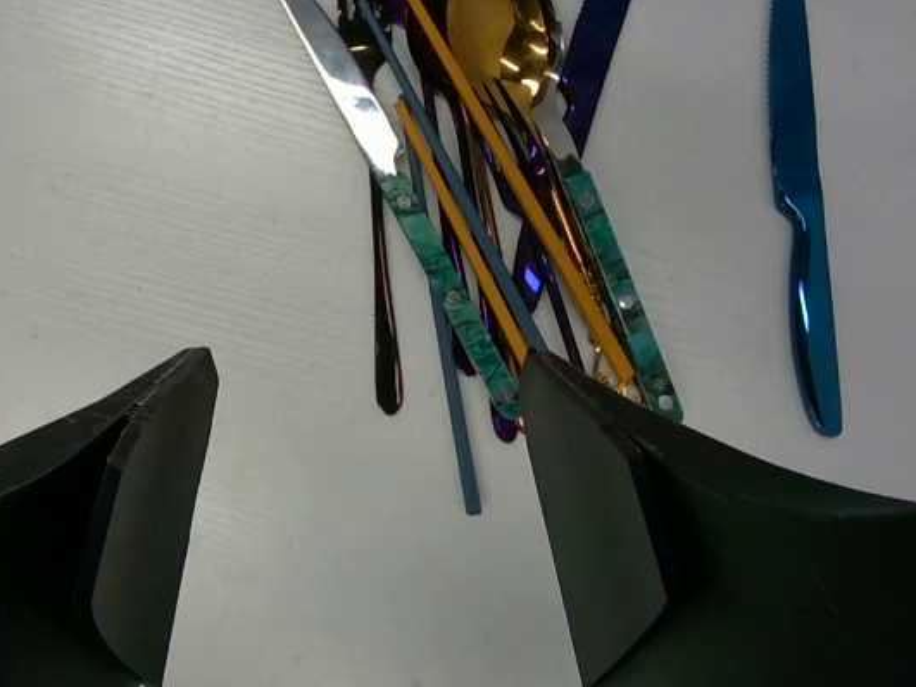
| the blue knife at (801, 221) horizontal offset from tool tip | Right: 18.8cm |
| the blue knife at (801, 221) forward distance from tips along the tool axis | 12.5cm |
